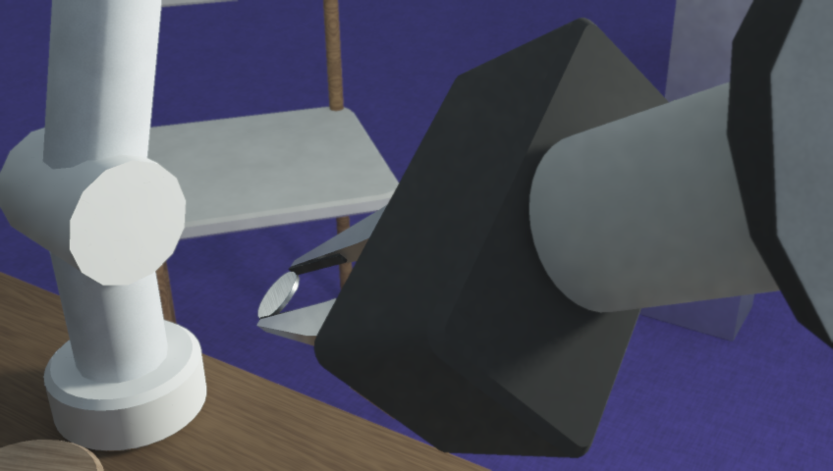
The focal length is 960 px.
[INFO] distance from camera to the coin at (279, 294): 40 centimeters
[INFO] camera distance difference the spot at (200, 138) vs the spot at (66, 10): 133 centimeters
[INFO] the spot at (782, 15) / the coin at (279, 294) distance: 27 centimeters
[INFO] camera distance the spot at (28, 86) minus the spot at (88, 324): 286 centimeters
